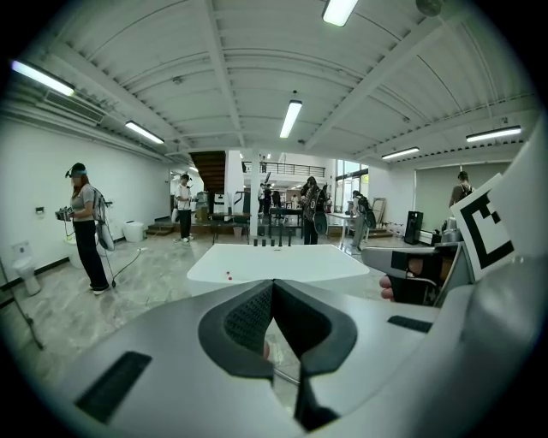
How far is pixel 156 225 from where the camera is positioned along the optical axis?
3581 mm

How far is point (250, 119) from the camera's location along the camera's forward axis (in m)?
2.576

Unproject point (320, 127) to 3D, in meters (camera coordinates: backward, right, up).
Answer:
(-2.690, 1.138, 2.216)

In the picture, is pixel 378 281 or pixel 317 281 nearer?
pixel 317 281

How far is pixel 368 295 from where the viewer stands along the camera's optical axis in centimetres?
143.0

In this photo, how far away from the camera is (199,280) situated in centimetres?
80.2

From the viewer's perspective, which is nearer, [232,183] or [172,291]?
[172,291]

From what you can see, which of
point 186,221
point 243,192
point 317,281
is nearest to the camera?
point 317,281

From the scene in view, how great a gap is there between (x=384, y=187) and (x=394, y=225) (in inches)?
71.43

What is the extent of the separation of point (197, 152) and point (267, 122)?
294.5 cm

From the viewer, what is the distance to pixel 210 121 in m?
2.510

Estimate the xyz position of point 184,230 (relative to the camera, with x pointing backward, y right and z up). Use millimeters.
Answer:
(-3100, -2405, -344)

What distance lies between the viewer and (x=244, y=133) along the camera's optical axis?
10.815 feet

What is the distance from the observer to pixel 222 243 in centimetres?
323.1

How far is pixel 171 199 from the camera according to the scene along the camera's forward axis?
15.712 ft

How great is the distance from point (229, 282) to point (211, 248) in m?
0.693

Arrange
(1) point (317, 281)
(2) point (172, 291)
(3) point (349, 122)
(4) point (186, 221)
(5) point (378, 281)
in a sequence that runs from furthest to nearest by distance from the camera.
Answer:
(4) point (186, 221) → (3) point (349, 122) → (5) point (378, 281) → (2) point (172, 291) → (1) point (317, 281)

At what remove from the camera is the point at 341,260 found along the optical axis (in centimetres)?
125.1

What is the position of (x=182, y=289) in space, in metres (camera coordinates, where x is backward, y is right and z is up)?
(-1.388, -1.205, -0.954)

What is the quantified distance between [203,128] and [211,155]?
148.8 cm

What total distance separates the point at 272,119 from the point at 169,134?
2.664 m

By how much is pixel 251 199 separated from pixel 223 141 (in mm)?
2107

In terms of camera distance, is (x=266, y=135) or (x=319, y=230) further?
(x=266, y=135)
